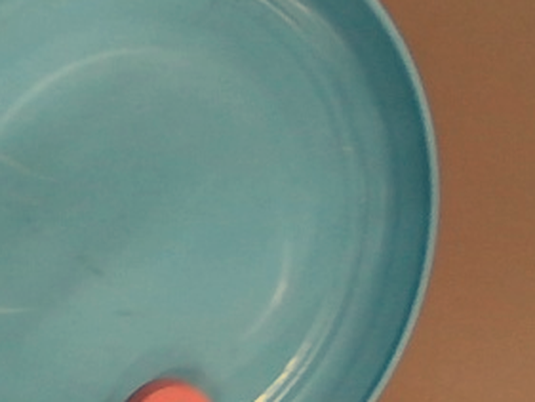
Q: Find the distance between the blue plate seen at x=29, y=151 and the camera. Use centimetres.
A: 20.3
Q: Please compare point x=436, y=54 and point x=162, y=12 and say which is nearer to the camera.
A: point x=162, y=12
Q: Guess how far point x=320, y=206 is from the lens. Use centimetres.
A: 25.7
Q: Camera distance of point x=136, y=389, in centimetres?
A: 23.3
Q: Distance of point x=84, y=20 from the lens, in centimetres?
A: 20.2
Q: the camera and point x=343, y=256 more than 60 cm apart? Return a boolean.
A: false
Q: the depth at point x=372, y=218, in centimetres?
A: 26.3
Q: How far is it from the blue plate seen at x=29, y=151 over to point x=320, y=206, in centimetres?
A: 10.2
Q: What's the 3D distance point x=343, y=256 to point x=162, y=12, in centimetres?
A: 10.6
